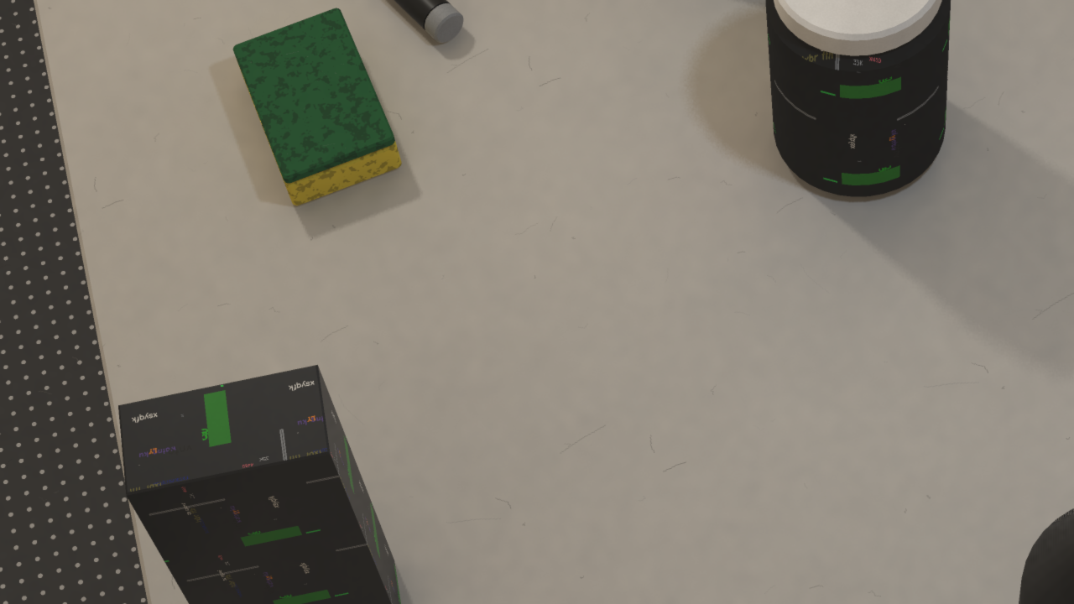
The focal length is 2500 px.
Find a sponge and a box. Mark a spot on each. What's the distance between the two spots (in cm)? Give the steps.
Sponge: pixel (317, 106), depth ≈ 121.6 cm
Box: pixel (256, 494), depth ≈ 95.9 cm
Difference in the image plane ≈ 16.8 cm
Depth difference = 121.6 - 95.9 = 25.7 cm
Total distance = √(difference in the image plane² + depth difference²) = √(16.8² + 25.7²) = 30.7 cm
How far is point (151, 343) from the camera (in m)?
1.189
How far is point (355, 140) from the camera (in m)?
1.203
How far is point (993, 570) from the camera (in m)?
1.081
